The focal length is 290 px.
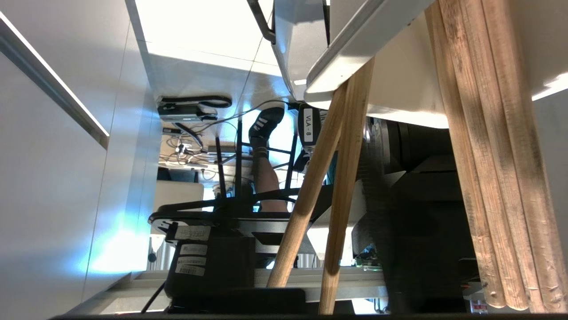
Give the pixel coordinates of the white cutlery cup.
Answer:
[354,52]

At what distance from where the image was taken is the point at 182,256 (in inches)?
14.86

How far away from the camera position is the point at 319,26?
1.763ft

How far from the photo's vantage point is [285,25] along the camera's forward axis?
1.776ft

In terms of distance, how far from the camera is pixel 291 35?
0.565 meters

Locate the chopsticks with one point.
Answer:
[342,198]

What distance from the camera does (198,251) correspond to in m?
0.376

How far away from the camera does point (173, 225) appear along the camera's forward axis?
1.319 ft

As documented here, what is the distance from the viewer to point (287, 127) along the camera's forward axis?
4.898 ft
